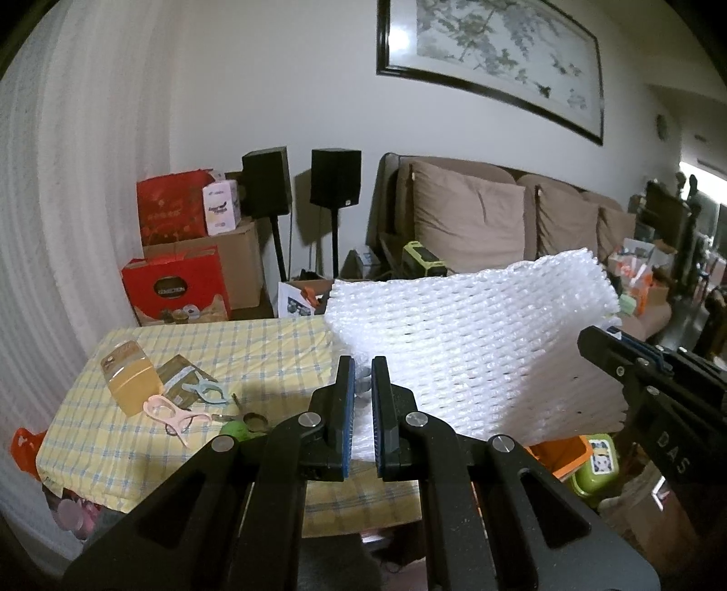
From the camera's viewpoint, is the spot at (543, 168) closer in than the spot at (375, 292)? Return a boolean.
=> false
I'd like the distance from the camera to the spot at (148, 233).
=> ~678 mm
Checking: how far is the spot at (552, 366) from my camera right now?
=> ~132 mm
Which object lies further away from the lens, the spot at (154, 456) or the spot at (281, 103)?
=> the spot at (281, 103)
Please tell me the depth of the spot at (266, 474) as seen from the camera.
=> ~52 mm
